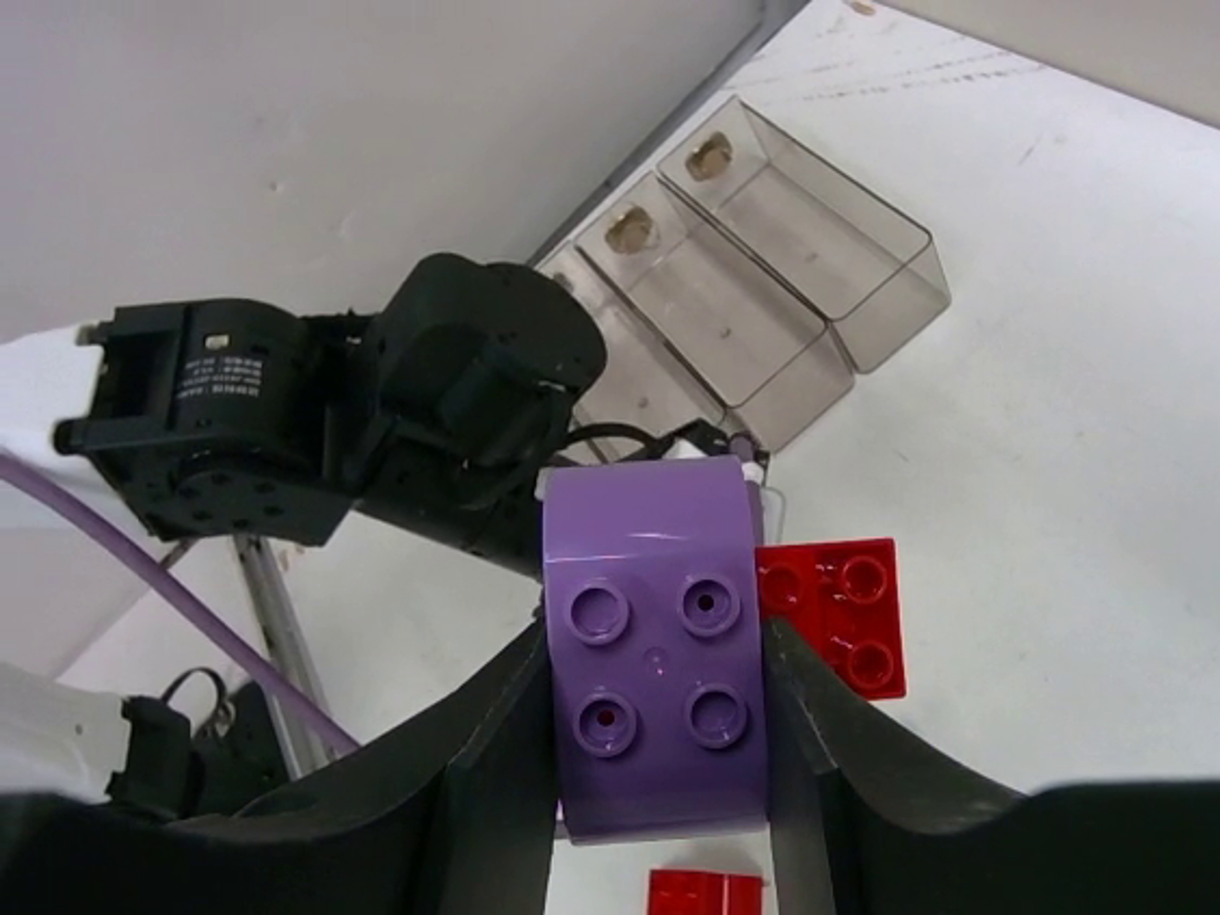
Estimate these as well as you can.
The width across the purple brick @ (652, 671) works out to 3.2 centimetres.
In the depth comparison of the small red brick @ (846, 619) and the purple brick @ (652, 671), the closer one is the purple brick.
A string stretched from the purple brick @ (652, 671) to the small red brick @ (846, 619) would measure 4.0 centimetres.
